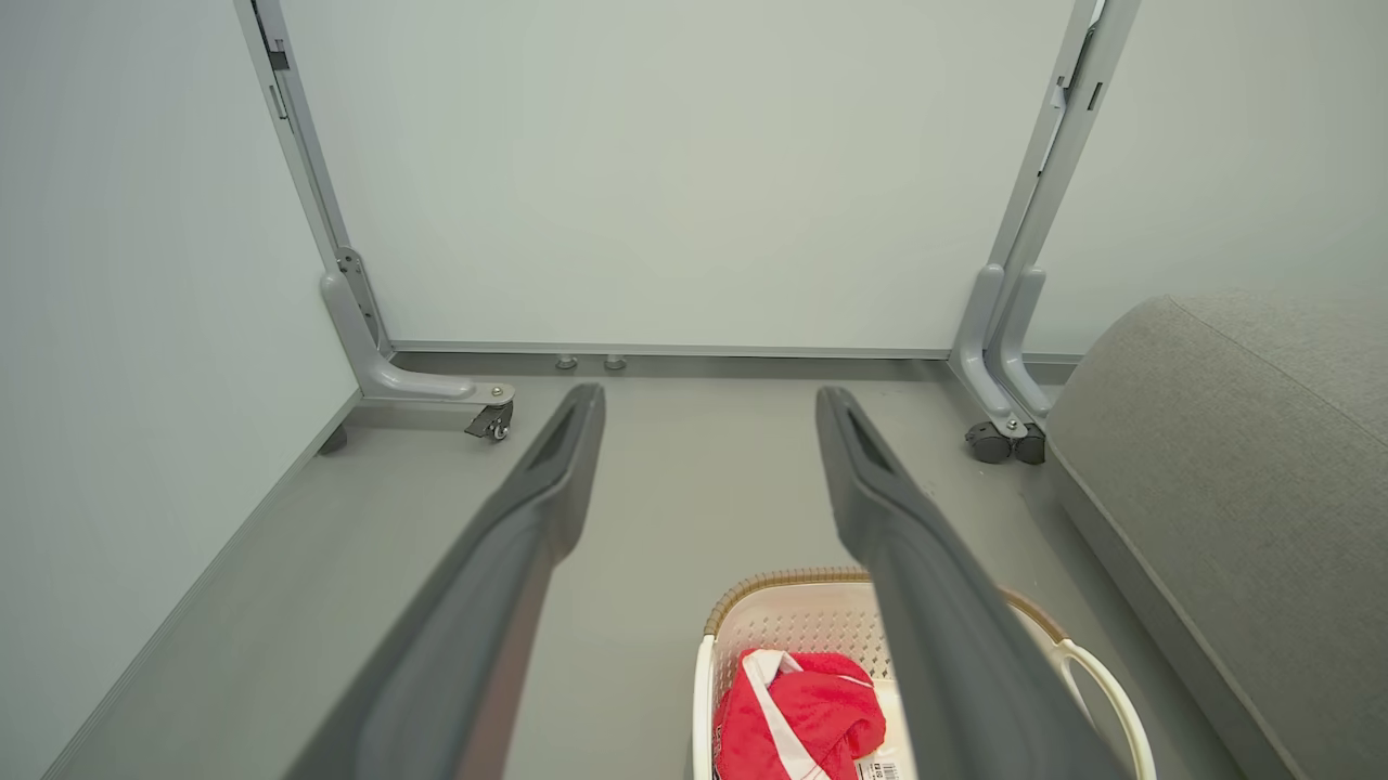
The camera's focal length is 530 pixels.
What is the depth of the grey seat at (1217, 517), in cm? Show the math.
Real size ≈ 40.8 cm
Endpoints: (1217, 296), (1217, 730)
Apparent size = 730 - 296 = 434 px
Depth = focal length · real size / apparent size = 530 · 40.8 / 434 = 49.8 cm
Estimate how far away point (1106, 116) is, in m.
0.696
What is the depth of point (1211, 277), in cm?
83.5
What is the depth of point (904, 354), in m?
0.907
